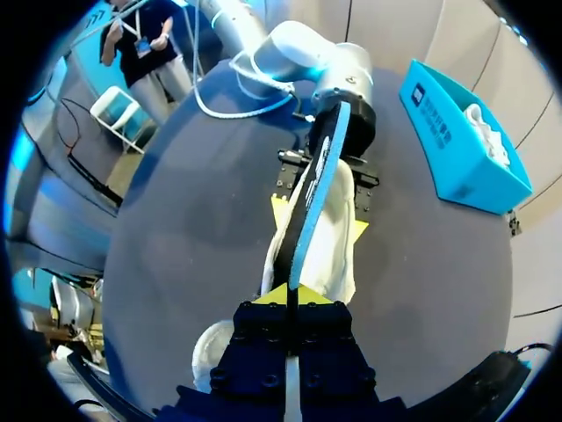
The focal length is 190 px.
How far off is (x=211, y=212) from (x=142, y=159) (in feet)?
0.882

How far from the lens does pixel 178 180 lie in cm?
28.6

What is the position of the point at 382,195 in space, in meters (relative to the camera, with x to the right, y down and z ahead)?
(0.143, -0.033, 0.272)

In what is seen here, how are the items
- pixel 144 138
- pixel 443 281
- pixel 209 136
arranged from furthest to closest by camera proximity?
pixel 144 138 → pixel 209 136 → pixel 443 281

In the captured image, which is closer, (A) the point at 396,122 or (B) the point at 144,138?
(A) the point at 396,122

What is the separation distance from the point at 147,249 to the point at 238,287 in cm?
18.0

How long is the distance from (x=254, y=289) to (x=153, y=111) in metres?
1.286

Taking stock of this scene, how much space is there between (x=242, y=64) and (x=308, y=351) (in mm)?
394

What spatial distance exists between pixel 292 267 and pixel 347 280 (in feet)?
0.210

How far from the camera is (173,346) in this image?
0.181m

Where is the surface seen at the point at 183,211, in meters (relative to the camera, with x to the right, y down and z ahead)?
(-0.178, -0.008, 0.263)

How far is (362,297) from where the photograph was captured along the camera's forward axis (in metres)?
0.216

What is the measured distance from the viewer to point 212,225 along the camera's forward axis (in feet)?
0.834

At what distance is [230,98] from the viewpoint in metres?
0.380

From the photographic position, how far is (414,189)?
0.912ft

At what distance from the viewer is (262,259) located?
0.776 feet

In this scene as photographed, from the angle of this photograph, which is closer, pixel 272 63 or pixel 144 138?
pixel 272 63

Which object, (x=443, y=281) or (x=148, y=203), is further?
(x=148, y=203)

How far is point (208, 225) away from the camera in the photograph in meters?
0.254

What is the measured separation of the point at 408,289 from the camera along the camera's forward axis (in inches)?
8.49

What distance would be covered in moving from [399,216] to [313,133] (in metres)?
0.183

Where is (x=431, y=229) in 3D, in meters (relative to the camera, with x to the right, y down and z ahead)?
(0.233, 0.023, 0.249)

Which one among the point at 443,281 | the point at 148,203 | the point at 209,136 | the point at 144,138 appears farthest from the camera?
the point at 144,138
